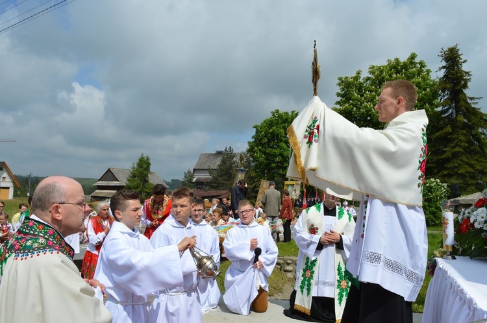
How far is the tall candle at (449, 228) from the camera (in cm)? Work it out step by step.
Opposite edges: (448, 212), (448, 245)
Real size ≈ 36.2 cm
Size in the image = 245 − 212 = 33 px
Focal length ≈ 420 px
Distance from the camera = focal length × real size / size in the image = 420 × 36.2 / 33 = 460.7 cm
